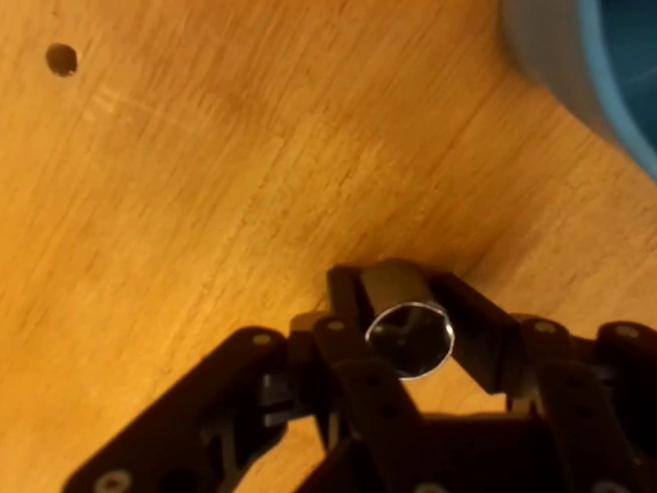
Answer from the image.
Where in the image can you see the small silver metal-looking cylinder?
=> (406, 322)
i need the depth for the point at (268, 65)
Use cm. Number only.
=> 14.8
